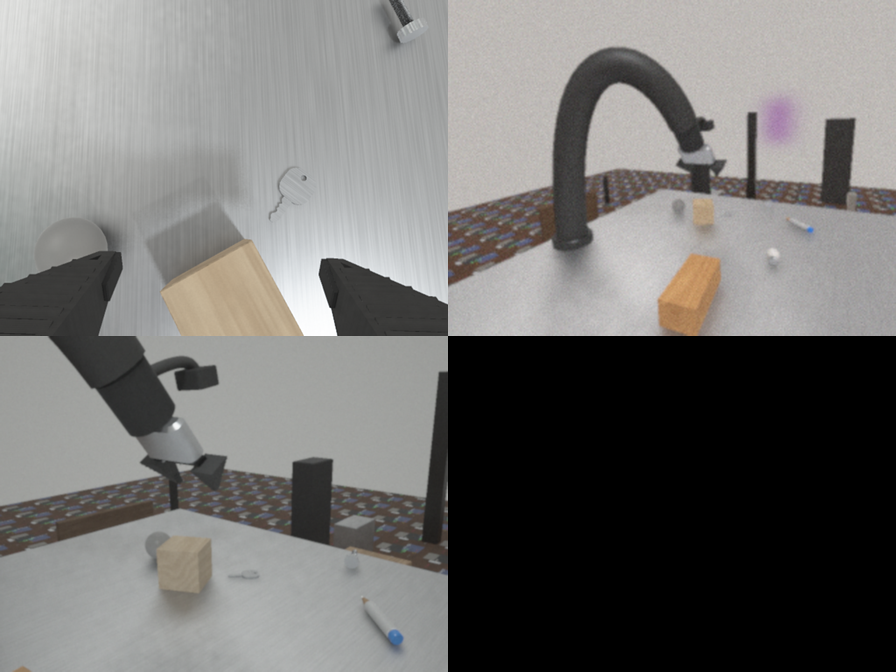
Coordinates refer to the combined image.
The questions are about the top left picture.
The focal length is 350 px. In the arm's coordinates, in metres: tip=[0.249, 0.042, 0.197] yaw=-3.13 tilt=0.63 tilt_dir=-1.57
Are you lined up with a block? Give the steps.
Block: pixel (229, 298)
Spot straight below the gripper: (219, 248)
Error right in the image ≈ 0.005 m
Error up in the image ≈ -0.022 m
Image right, in the arm's axes = (cos(yaw), sin(yaw)) = (cos(-3.13), sin(-3.13)) = (-1.000, -0.012)
Image up, in the arm's axes = (-sin(yaw), cos(yaw)) = (0.012, -1.000)
Move = error right × image right + error up × image up = 0.005 × (-1.000, -0.012) + (-0.022) × (0.012, -1.000) = (-0.005, 0.022) m
Target = tip + move = (0.249, 0.042) + (-0.005, 0.022) = (0.244, 0.064) m
Distance to move = √((-0.005)² + 0.022²) = 0.023 m
Lined up (within 0.02 m)? 0.023 ≥ 0.02, so no
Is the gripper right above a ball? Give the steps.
Ball: pixel (68, 242)
Spot straight below the gripper: (219, 248)
Error right in the image ≈ -0.083 m
Error up in the image ≈ 0.002 m
Image right, in the arm's axes = (cos(yaw), sin(yaw)) = (cos(-3.13), sin(-3.13)) = (-1.000, -0.012)
Image up, in the arm's axes = (-sin(yaw), cos(yaw)) = (0.012, -1.000)
Move = error right × image right + error up × image up = -0.083 × (-1.000, -0.012) + 0.002 × (0.012, -1.000) = (0.083, -0.001) m
Target = tip + move = (0.249, 0.042) + (0.083, -0.001) = (0.332, 0.041) m
Distance to move = √(0.083² + (-0.001)²) = 0.083 m
Lined up (within 0.02 m)? 0.083 ≥ 0.02, so no
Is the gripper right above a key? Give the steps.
Key: pixel (294, 190)
Spot straight below the gripper: (219, 248)
Error right in the image ≈ 0.047 m
Error up in the image ≈ 0.038 m
Image right, in the arm's axes = (cos(yaw), sin(yaw)) = (cos(-3.13), sin(-3.13)) = (-1.000, -0.012)
Image up, in the arm's axes = (-sin(yaw), cos(yaw)) = (0.012, -1.000)
Move = error right × image right + error up × image up = 0.047 × (-1.000, -0.012) + 0.038 × (0.012, -1.000) = (-0.047, -0.039) m
Target = tip + move = (0.249, 0.042) + (-0.047, -0.039) = (0.202, 0.003) m
Distance to move = √((-0.047)² + (-0.039)²) = 0.061 m
Lined up (within 0.02 m)? 0.061 ≥ 0.02, so no
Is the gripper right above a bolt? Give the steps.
Bolt: pixel (407, 22)
Spot straight below the gripper: (219, 248)
Error right in the image ≈ 0.127 m
Error up in the image ≈ 0.160 m
Image right, in the arm's axes = (cos(yaw), sin(yaw)) = (cos(-3.13), sin(-3.13)) = (-1.000, -0.012)
Image up, in the arm's axes = (-sin(yaw), cos(yaw)) = (0.012, -1.000)
Move = error right × image right + error up × image up = 0.127 × (-1.000, -0.012) + 0.160 × (0.012, -1.000) = (-0.125, -0.162) m
Target = tip + move = (0.249, 0.042) + (-0.125, -0.162) = (0.124, -0.120) m
Distance to move = √((-0.125)² + (-0.162)²) = 0.205 m
Lined up (within 0.02 m)? 0.205 ≥ 0.02, so no
